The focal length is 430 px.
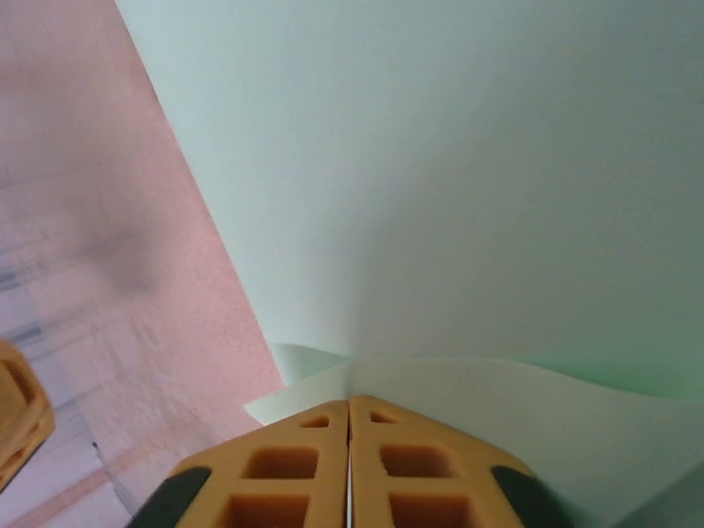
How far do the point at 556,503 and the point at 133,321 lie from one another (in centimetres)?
18.5

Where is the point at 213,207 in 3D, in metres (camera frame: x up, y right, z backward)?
(0.013, -0.033, -0.105)

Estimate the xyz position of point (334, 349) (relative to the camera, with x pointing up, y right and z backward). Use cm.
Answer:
(-1.8, -0.3, -9.1)

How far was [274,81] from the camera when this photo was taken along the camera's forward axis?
7.4 centimetres

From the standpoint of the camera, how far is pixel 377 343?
0.081m

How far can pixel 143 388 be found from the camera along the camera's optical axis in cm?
23.6

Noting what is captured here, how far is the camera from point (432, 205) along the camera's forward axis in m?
0.061

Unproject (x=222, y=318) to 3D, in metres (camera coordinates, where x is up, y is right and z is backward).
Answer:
(-0.017, -0.037, -0.126)

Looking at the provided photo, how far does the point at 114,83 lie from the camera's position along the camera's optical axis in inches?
4.65

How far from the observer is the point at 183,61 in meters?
0.091

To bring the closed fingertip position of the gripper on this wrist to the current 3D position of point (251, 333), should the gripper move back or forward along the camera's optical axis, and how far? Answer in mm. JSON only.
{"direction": "forward", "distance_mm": 22}

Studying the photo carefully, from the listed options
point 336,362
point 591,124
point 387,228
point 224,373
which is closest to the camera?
point 591,124

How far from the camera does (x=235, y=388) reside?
0.458 ft

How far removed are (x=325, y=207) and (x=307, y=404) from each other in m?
0.054

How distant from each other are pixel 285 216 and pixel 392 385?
0.127 feet

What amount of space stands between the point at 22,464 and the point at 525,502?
13.7 cm

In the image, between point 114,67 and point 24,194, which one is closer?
point 114,67

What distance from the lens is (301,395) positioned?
10.6 cm

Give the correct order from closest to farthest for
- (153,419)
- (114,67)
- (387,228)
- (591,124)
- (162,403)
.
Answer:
(591,124) → (387,228) → (114,67) → (162,403) → (153,419)

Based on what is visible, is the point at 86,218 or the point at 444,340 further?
the point at 86,218

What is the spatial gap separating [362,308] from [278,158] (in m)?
0.032

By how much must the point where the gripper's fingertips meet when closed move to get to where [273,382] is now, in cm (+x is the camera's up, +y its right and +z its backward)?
(0.1, -2.1, -2.4)

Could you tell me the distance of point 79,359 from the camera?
376 millimetres

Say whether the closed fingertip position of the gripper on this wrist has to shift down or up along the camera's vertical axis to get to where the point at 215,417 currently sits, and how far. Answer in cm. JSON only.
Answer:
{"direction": "down", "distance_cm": 2.6}

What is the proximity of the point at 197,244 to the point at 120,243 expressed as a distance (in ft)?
0.221

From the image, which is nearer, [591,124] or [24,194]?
[591,124]

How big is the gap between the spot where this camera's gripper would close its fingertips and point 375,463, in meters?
0.029
